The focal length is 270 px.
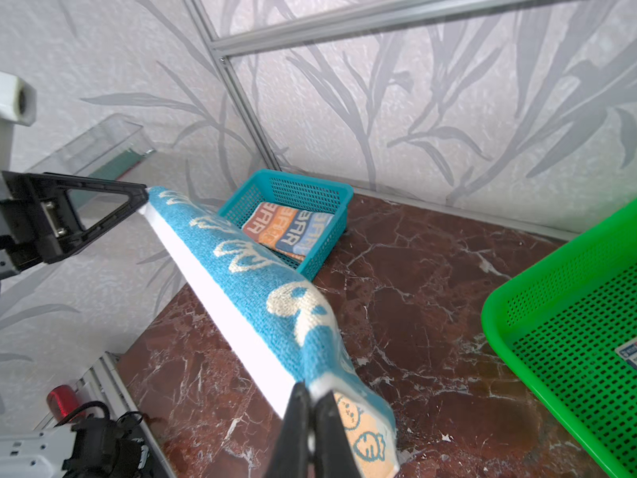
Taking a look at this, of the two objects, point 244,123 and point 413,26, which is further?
point 244,123

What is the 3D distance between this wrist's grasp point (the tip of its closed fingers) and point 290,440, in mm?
28

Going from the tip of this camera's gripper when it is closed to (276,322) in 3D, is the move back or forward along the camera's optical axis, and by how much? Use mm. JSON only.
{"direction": "forward", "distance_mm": 21}

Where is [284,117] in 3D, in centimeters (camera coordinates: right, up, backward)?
(-10.2, 33.1, -78.3)

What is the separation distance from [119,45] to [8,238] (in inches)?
23.69

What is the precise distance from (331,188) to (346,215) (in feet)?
0.237

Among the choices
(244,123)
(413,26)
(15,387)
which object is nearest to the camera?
(413,26)

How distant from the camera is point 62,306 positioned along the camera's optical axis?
0.613m

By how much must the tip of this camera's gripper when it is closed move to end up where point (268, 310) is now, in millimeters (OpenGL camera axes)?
(-18, 21, -26)

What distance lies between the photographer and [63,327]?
622 millimetres

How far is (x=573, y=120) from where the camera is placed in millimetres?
428

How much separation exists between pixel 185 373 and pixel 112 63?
0.665 m

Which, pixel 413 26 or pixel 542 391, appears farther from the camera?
pixel 413 26

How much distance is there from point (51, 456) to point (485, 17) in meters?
0.862

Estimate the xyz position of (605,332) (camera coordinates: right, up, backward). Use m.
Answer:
(0.425, -0.130, -0.416)

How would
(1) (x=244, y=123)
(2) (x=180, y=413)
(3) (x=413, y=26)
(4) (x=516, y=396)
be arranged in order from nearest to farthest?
(4) (x=516, y=396) → (3) (x=413, y=26) → (2) (x=180, y=413) → (1) (x=244, y=123)

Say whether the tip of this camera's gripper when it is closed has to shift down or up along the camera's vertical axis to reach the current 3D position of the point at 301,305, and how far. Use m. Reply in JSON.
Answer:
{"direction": "up", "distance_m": 0.023}

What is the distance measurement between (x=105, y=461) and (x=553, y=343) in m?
0.720

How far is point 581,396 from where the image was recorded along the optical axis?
38.2 cm

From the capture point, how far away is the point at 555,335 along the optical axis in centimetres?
43.0

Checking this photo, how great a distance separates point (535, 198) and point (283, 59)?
0.614 metres

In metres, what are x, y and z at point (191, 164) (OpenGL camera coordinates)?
(-0.369, 0.201, -0.765)

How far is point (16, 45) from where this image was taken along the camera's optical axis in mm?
469

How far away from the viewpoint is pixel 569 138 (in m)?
0.446

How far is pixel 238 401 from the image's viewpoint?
20.53 inches

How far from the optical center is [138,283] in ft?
2.408

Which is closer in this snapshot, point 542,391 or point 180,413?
point 542,391
